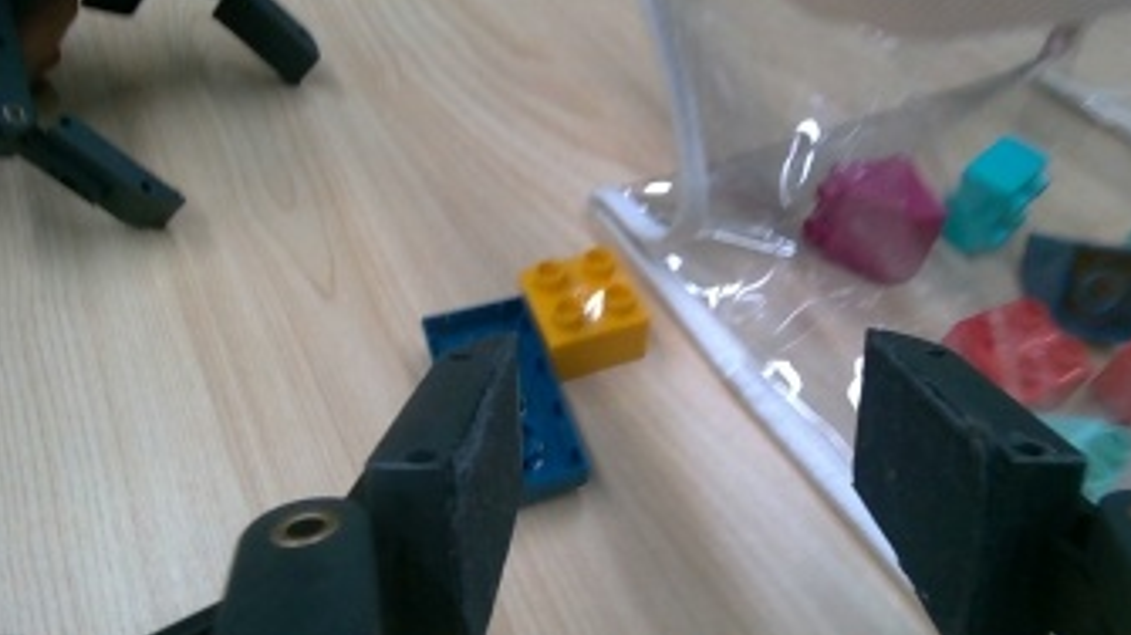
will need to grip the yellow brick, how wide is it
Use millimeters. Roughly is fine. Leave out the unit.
31
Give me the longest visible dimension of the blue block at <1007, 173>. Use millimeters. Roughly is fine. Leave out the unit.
43
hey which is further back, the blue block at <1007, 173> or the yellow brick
blue block
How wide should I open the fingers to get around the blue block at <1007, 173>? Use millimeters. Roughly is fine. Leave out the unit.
25
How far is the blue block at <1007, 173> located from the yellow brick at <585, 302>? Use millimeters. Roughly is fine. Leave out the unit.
158
